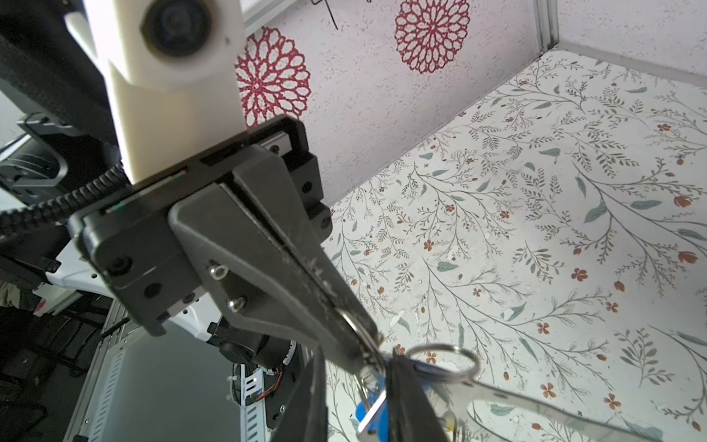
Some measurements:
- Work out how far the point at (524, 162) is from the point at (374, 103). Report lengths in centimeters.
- The distance is about 32.6 cm.
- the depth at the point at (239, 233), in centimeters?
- Close to 11.3 cm.
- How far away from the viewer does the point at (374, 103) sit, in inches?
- It's 27.1 in away.
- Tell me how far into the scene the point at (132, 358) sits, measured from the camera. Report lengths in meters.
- It's 0.755 m away.
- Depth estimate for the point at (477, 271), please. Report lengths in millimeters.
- Its depth is about 467 mm.
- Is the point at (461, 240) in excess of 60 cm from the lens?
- no
